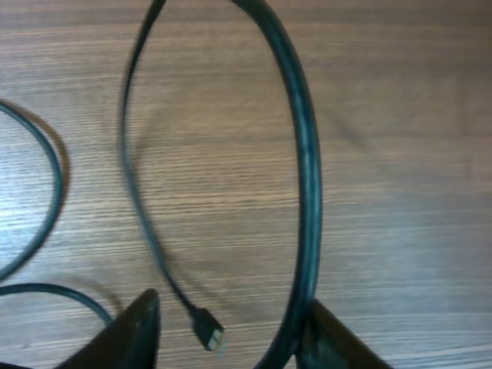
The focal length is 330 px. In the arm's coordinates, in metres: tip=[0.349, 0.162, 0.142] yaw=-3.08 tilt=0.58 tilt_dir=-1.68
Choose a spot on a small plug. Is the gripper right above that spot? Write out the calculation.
Small plug: pixel (207, 328)
Where the gripper would land: (206, 260)
Offset right in the picture ≈ 0.000 m
Offset up in the picture ≈ -0.047 m
Picture right, in the arm's axes = (cos(yaw), sin(yaw)) = (cos(-3.08), sin(-3.08)) = (-0.998, -0.062)
Picture up, in the arm's axes = (-sin(yaw), cos(yaw)) = (0.062, -0.998)
Move = offset right × picture right + offset up × picture up = 0.000 × (-0.998, -0.062) + (-0.047) × (0.062, -0.998) = (-0.003, 0.047) m
Target = tip + move = (0.349, 0.162) + (-0.003, 0.047) = (0.346, 0.209) m
Distance to move = √((-0.003)² + 0.047²) = 0.047 m
Lined up (within 0.02 m)? 0.047 ≥ 0.02, so no
